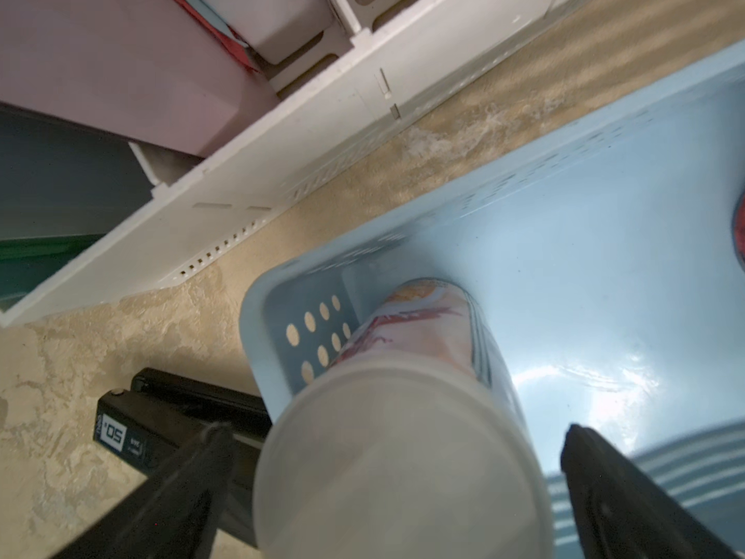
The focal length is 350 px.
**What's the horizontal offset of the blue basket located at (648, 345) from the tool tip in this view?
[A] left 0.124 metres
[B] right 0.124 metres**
B

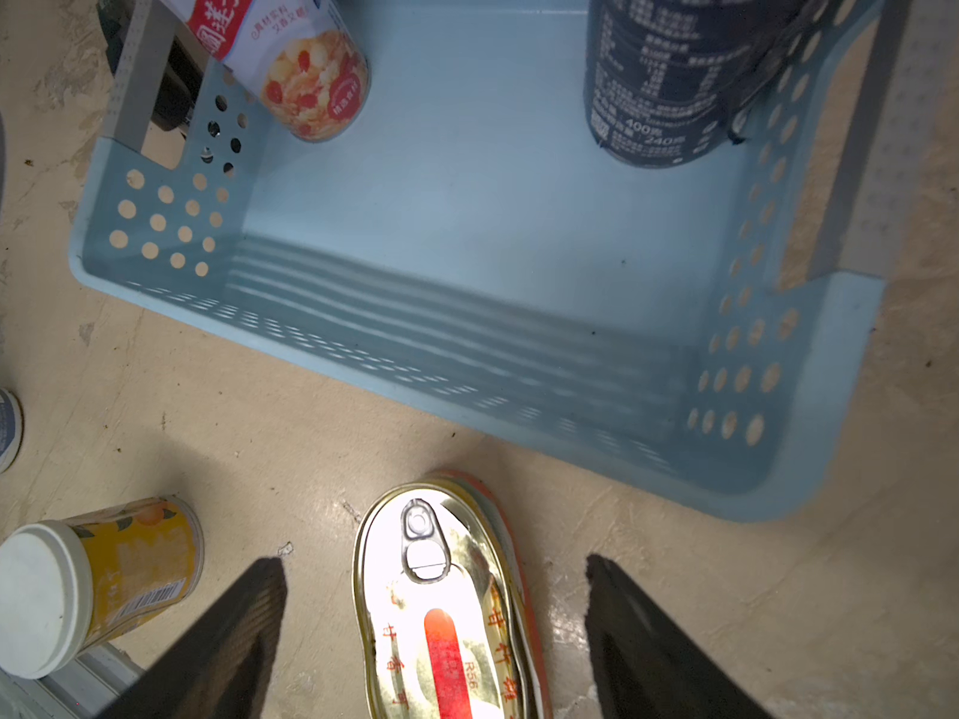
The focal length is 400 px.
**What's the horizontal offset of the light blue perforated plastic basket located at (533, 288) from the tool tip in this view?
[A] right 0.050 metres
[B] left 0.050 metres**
A

